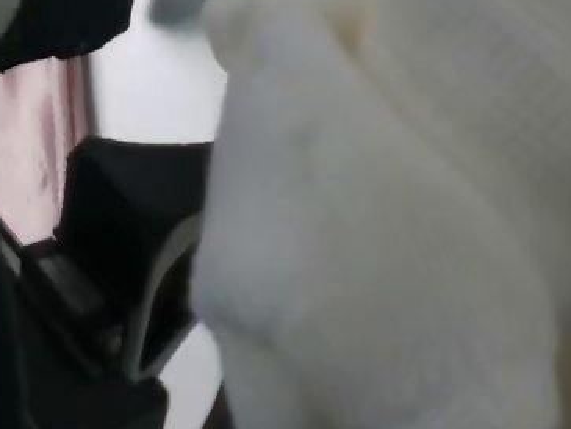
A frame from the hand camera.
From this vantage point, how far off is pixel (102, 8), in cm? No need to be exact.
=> 23 cm, roughly.
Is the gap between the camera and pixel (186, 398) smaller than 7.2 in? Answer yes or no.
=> no
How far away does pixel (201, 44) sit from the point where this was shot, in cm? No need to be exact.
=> About 24 cm.
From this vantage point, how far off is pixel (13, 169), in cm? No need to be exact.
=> Somewhere near 32 cm.
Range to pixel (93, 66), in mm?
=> Somewhere near 280 mm.
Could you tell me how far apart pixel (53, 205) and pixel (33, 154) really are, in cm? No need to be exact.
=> The distance is about 2 cm.
